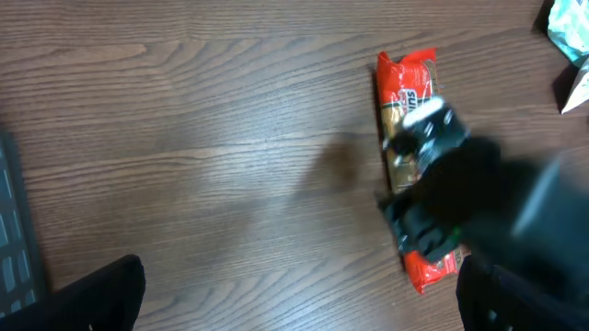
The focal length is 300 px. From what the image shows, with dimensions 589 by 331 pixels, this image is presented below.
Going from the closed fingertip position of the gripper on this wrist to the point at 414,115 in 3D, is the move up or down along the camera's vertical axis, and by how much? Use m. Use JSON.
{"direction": "up", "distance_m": 0.076}

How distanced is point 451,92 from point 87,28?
1.513 feet

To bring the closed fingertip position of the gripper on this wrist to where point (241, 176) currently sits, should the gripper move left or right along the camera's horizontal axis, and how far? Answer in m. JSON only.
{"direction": "left", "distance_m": 0.064}

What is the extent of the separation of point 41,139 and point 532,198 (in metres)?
0.408

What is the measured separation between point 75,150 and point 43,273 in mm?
131

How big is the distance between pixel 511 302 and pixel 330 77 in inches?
13.68

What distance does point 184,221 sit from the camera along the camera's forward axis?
1.119ft

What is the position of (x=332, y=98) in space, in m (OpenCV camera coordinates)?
(0.047, -0.087, 0.383)

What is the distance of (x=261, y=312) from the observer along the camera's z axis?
36.2 centimetres

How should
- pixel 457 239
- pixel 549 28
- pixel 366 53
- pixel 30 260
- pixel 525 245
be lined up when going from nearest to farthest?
pixel 525 245 < pixel 457 239 < pixel 30 260 < pixel 366 53 < pixel 549 28

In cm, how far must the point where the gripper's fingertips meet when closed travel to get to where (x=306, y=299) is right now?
31.1

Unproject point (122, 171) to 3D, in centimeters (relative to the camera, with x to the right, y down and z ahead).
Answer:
(-18.9, 0.5, 32.5)

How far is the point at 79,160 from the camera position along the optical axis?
315 millimetres

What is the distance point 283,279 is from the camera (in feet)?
1.210

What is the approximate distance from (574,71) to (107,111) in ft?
2.250

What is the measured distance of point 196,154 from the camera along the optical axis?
344 millimetres

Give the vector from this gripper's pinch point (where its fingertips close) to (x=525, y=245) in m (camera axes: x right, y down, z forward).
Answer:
(0.106, 0.002, 0.040)

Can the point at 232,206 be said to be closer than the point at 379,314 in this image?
Yes

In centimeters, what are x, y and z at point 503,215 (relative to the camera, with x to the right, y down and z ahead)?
(9.0, 2.1, 12.9)

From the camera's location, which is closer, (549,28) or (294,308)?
(294,308)

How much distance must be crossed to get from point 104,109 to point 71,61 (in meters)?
0.059

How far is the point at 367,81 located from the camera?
39.5 centimetres

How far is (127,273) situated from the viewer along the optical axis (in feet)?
0.289

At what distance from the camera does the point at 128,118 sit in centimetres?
32.6

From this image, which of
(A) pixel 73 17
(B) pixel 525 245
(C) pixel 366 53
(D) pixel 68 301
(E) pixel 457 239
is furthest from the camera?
(C) pixel 366 53

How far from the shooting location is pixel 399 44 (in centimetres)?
40.6

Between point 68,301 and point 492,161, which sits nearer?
point 68,301
